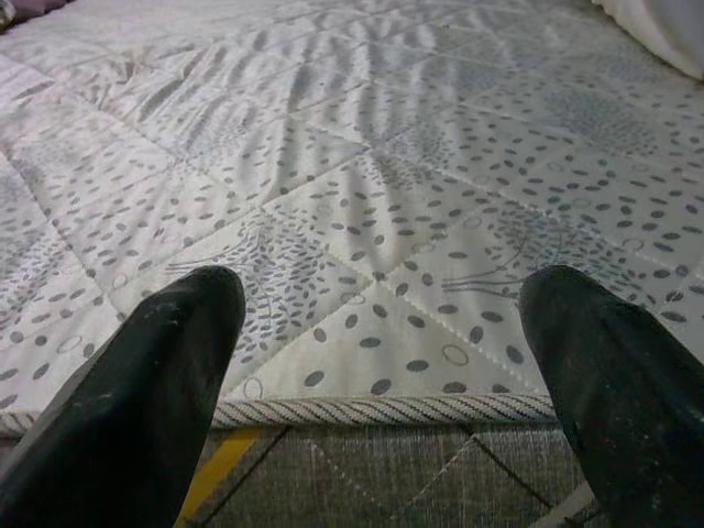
Question: Give the depth of the surface at 490,355 relative to the camera.
Answer: Roughly 7.2 inches

Question: Which one is farther, camera-wise: the surface at 56,101 or the surface at 649,343?
Answer: The surface at 56,101

Question: Which one is more in the foreground, the surface at 652,212 or the surface at 234,388?
Answer: The surface at 234,388

Question: Determine the distance from the surface at 490,355 to the surface at 235,459.
Answer: Roughly 4.3 inches

Question: Estimate the camera's range to the surface at 262,398.
Answer: Roughly 7.0 inches

Question: Estimate how far from the lens the surface at 235,459 is.
Answer: Roughly 6.9 inches

